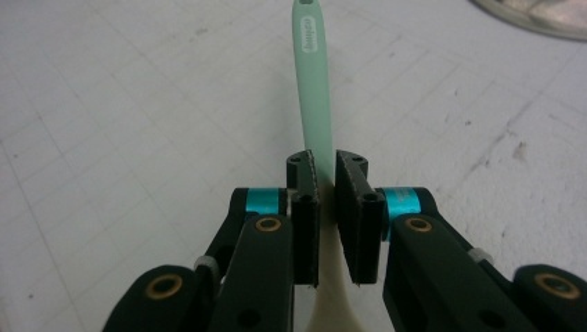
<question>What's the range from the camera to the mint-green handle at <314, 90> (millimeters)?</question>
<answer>113</answer>
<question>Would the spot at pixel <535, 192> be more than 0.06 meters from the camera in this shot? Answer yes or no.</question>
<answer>yes</answer>
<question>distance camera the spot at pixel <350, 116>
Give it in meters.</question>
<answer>0.154</answer>
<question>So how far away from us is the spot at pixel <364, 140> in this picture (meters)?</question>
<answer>0.146</answer>
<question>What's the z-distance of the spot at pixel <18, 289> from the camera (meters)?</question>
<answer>0.126</answer>
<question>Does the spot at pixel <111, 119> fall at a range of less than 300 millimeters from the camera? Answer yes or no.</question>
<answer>yes</answer>
